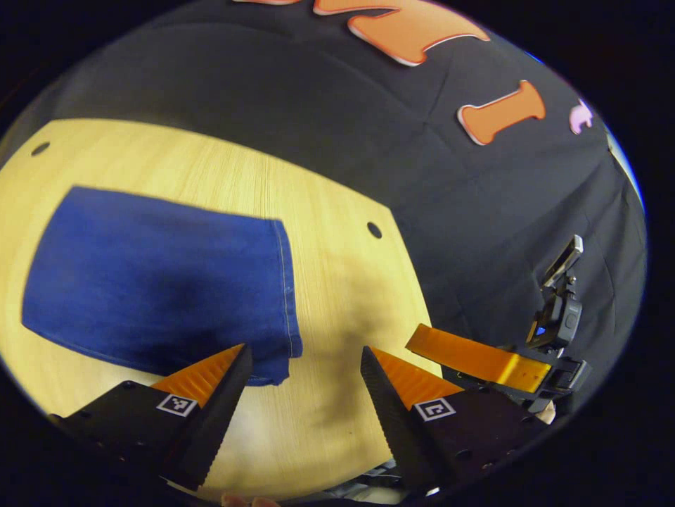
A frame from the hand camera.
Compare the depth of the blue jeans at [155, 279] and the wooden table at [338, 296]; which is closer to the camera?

The blue jeans

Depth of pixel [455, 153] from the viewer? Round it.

18 inches

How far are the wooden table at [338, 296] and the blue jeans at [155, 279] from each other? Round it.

11 inches

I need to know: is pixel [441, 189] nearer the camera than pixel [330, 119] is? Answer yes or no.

No

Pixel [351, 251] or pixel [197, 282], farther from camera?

Pixel [351, 251]

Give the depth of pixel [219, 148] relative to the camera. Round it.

15 inches

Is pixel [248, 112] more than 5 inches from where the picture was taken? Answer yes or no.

Yes

